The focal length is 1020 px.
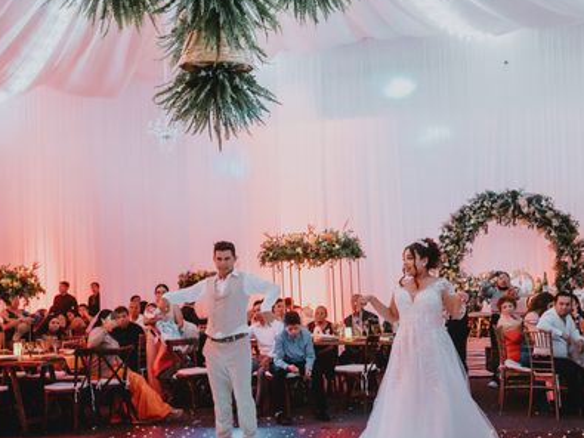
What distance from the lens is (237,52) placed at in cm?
489

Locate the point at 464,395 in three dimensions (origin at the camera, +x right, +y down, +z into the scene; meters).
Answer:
(1.08, 1.10, 6.33)

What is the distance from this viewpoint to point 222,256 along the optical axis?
7221mm

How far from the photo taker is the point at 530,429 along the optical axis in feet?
27.4

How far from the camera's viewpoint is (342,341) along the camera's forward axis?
35.1 ft

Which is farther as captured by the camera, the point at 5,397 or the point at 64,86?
the point at 64,86

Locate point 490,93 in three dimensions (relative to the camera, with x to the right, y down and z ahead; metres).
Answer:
(3.04, -1.92, 15.53)

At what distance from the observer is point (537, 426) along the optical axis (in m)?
8.59

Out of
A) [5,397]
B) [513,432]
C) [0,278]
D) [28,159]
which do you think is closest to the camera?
[513,432]

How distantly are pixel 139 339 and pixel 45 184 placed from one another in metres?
5.89

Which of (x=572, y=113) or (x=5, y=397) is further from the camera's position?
(x=572, y=113)

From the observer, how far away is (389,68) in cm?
1619

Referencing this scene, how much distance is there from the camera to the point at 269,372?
10.4 m

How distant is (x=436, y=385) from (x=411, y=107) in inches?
398

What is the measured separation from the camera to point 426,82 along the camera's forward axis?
16.0 meters

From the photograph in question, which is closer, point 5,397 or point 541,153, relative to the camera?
point 5,397

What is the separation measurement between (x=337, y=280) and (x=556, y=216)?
367cm

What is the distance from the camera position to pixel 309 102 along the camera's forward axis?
1660 centimetres

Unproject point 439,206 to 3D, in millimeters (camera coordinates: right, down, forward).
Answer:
(2283, -194, 15678)

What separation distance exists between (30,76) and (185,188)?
4.60m

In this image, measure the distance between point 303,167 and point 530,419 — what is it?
809 cm

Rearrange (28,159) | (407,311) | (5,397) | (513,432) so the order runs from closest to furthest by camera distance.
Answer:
(407,311) < (513,432) < (5,397) < (28,159)

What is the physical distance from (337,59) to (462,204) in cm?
318
